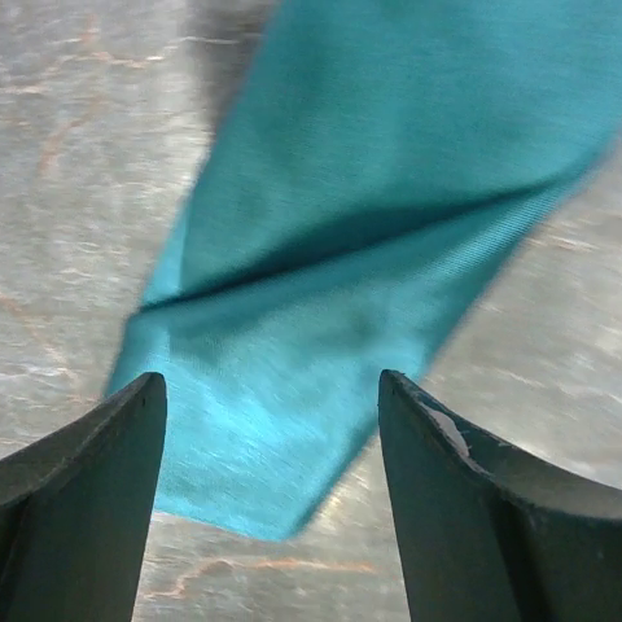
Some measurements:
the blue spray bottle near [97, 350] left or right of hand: blue spray bottle not found
